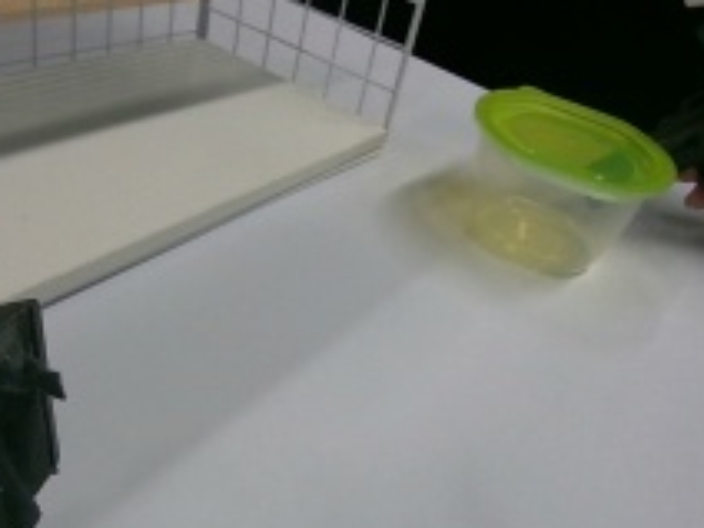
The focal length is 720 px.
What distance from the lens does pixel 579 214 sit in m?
0.364

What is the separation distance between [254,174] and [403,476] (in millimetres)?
178

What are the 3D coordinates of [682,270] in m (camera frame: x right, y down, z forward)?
(0.189, 0.004, 0.415)

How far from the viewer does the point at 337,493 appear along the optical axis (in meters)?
0.227

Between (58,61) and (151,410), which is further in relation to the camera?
(58,61)

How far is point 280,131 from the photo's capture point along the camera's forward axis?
40.4 centimetres

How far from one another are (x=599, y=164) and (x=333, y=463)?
242mm

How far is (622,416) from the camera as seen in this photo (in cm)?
29.3

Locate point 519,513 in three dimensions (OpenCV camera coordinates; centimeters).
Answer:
(5.6, 8.4, 23.8)

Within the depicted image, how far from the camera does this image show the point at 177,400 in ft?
0.797

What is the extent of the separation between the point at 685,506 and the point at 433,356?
0.108m

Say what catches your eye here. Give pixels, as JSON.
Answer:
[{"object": "tub", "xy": [562, 157]}]

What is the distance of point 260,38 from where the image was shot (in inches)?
22.25

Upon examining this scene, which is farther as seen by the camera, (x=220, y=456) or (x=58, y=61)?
(x=58, y=61)

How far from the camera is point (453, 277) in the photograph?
0.350 metres

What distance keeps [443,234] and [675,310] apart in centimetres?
12.6

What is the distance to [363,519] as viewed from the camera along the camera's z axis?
0.221m
